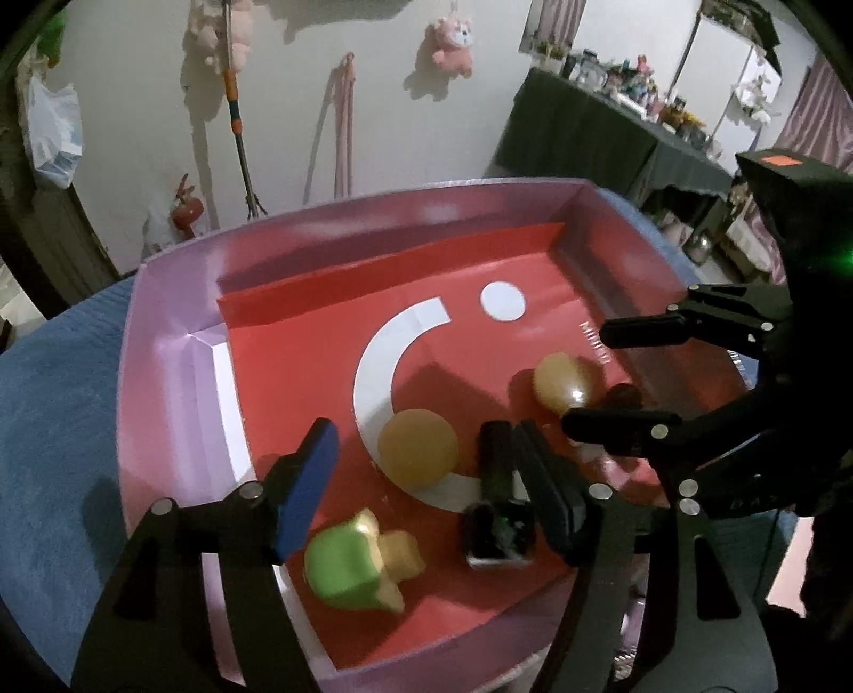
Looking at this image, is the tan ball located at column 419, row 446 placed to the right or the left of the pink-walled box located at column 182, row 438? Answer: right
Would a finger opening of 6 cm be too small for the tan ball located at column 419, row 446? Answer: no
